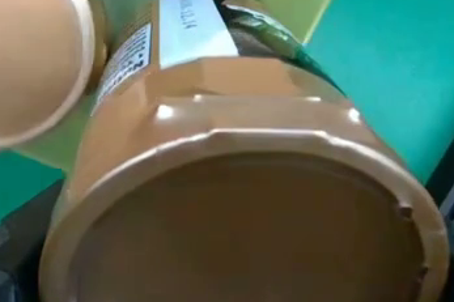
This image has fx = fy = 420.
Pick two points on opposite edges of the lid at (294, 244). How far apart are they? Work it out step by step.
Real size ≈ 6.0 cm
Edges: (73, 168), (440, 295)
Apparent size = √((440 - 73)² + (295 - 168)²) = 388 px
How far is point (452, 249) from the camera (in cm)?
6.5
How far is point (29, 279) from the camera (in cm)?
6.4
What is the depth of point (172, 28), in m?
0.10
